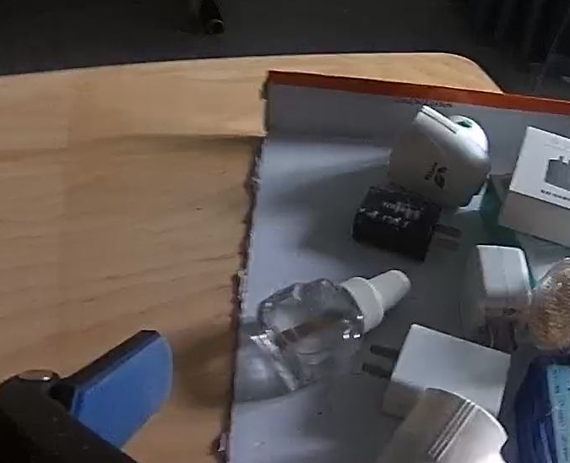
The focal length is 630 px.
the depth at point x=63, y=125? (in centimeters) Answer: 42.8 centimeters
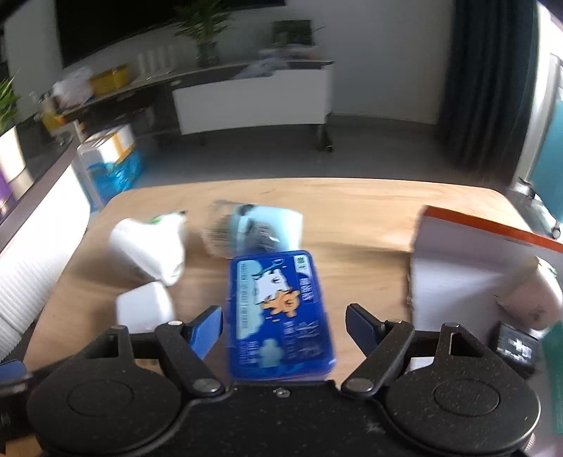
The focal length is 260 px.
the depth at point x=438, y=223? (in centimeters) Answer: 18.1 centimeters
